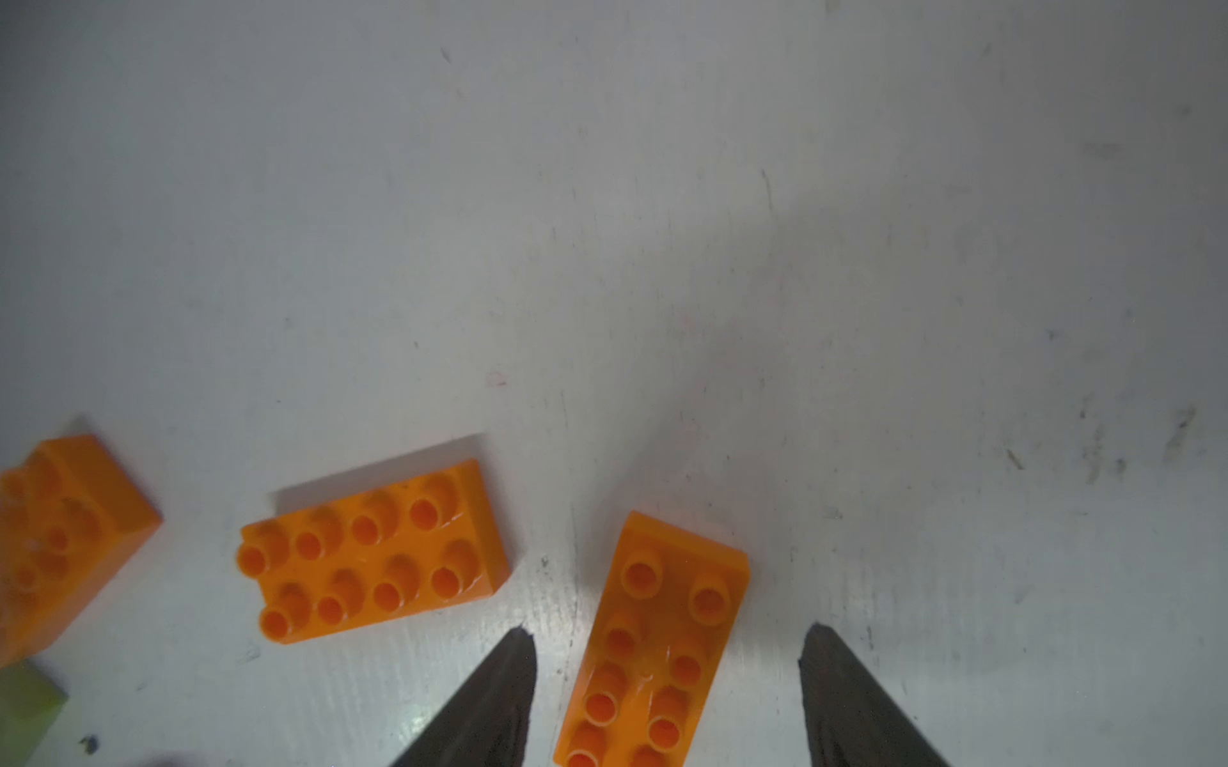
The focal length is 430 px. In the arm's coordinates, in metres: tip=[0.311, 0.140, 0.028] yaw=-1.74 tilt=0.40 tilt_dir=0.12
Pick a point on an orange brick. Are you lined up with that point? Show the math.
Orange brick: at (655, 643)
Where the gripper would land: (646, 635)
Offset right in the image: about 0.001 m
Offset up in the image: about -0.002 m
Image right, in the arm's axes = (cos(yaw), sin(yaw)) = (cos(-1.74), sin(-1.74)) = (-0.168, -0.986)
Image up, in the arm's axes = (-sin(yaw), cos(yaw)) = (0.986, -0.168)
Move = offset right * image right + offset up * image up = 0.001 * (-0.168, -0.986) + (-0.002) * (0.986, -0.168) = (-0.002, -0.001) m
Goal = tip + move = (0.311, 0.140) + (-0.002, -0.001) = (0.309, 0.139) m
Distance to move = sqrt((-0.002)^2 + (-0.001)^2) = 0.002 m
Lined up (within 0.02 m)? 0.002 < 0.02, so yes
